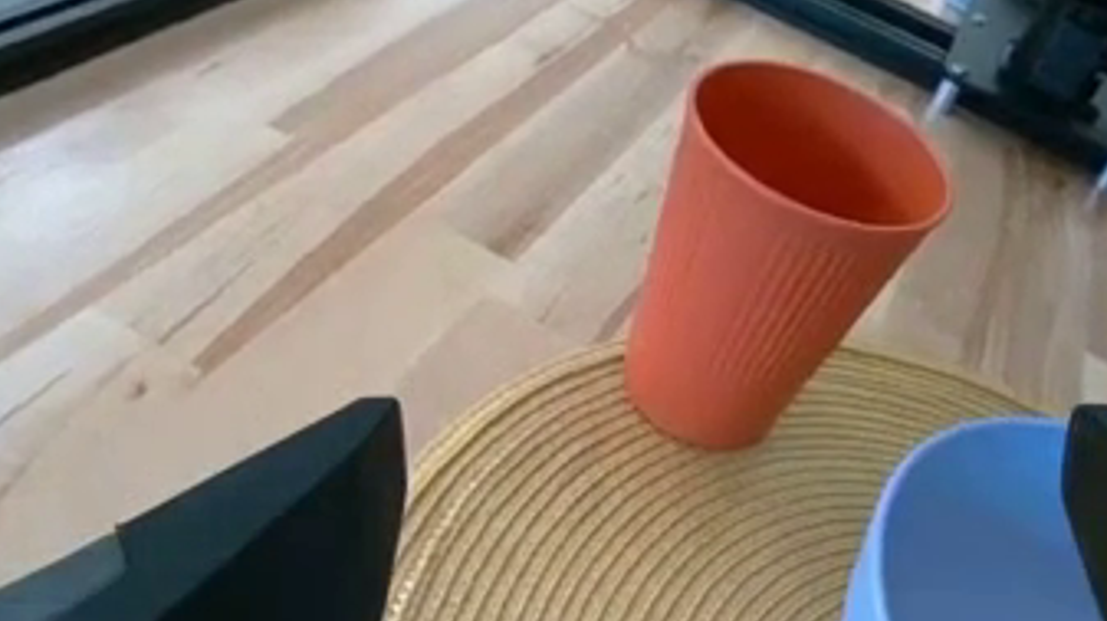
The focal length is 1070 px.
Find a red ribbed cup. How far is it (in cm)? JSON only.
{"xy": [770, 300], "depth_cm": 31.0}
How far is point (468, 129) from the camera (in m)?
0.48
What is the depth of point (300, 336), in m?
0.35
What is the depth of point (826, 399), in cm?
40.4
